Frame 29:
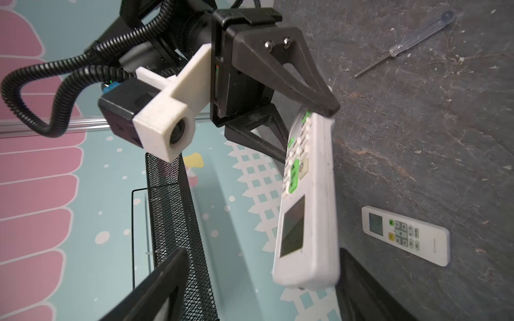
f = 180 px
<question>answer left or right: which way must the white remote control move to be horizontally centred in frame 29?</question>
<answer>left</answer>
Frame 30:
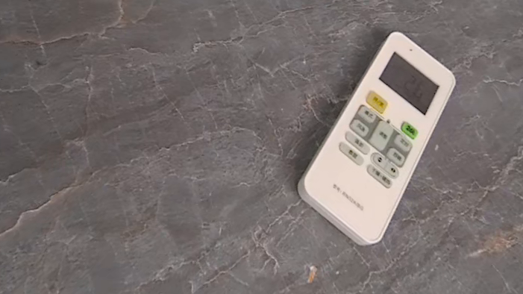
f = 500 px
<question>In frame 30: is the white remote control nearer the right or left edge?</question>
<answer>right</answer>
